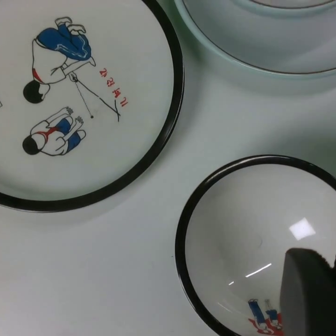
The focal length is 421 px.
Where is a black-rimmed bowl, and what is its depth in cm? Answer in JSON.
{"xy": [256, 210], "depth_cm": 28.3}
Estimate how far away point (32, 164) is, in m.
0.30
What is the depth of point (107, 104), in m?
0.31
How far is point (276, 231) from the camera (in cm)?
28.3
